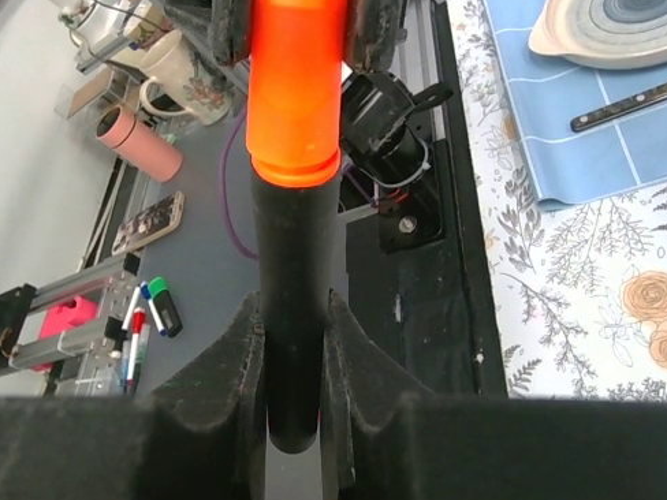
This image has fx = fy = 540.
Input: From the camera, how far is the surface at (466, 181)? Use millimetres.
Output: That's 546 millimetres.
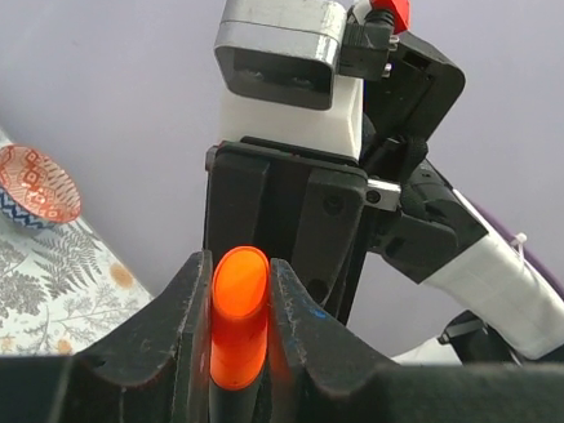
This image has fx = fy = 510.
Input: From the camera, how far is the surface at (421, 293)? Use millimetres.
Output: That's 743 millimetres.
